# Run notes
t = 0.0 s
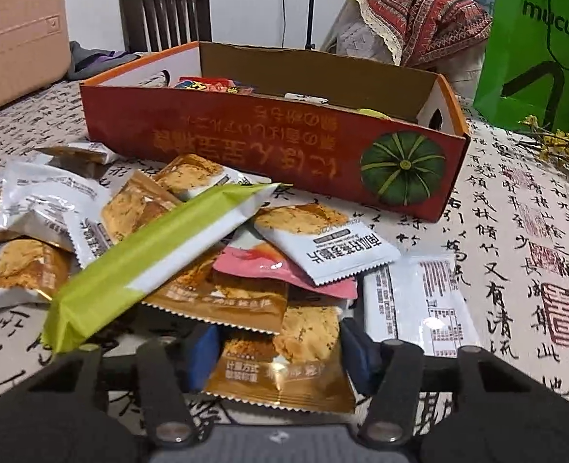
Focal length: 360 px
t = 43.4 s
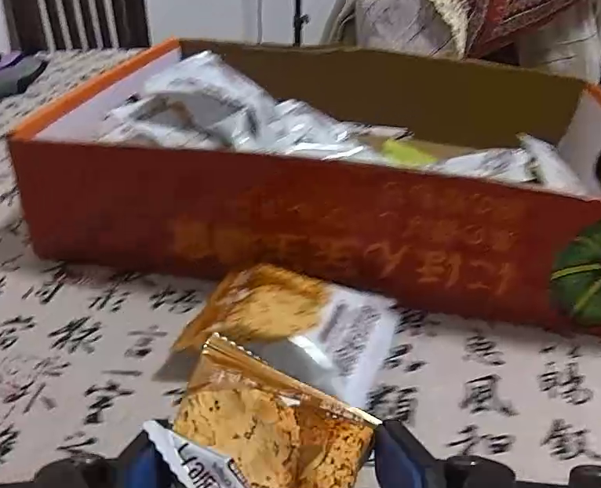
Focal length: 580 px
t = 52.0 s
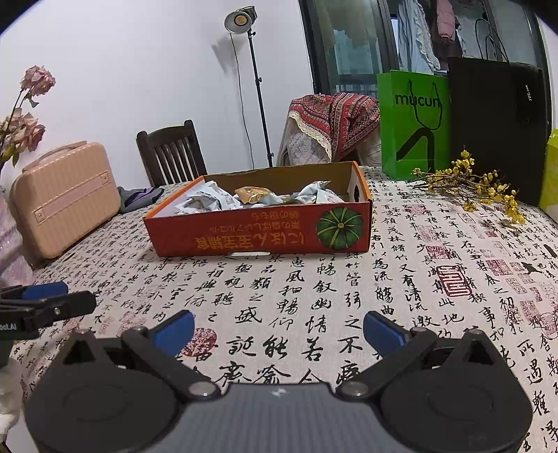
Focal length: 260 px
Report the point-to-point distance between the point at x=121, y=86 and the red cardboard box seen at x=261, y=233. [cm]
99.0cm.
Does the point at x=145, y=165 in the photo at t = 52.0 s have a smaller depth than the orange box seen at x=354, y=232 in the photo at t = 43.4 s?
No.
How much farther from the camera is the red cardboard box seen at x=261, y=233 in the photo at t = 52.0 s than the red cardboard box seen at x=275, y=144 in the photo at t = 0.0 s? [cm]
8.0cm.
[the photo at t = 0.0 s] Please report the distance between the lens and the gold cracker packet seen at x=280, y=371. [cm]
12.6cm.
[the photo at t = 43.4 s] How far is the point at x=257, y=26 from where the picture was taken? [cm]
181.7cm.
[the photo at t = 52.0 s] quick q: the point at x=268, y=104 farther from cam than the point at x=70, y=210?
Yes.
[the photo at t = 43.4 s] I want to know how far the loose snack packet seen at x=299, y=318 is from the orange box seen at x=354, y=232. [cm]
4.9cm.
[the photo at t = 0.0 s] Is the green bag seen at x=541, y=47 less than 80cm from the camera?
Yes.
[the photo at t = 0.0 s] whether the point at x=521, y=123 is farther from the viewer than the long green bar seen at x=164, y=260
Yes.
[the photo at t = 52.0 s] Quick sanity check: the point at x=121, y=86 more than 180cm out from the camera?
No.
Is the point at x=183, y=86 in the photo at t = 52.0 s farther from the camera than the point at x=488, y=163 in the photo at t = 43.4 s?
Yes.
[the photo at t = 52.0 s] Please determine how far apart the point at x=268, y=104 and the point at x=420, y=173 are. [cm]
154.1cm.
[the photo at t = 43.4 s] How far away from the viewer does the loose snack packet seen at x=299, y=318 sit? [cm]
21.9cm.
